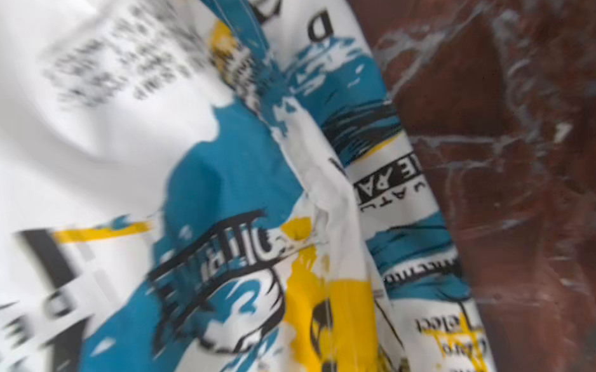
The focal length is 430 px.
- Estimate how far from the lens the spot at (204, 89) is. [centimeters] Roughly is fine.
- 12 cm
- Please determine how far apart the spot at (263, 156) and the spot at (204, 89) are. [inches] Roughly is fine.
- 1 in
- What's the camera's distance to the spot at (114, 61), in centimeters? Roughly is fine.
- 12 cm
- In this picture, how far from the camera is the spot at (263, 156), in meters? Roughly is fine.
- 0.13 m
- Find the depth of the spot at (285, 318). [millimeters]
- 130 mm
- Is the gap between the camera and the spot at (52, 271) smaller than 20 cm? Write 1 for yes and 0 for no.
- 1
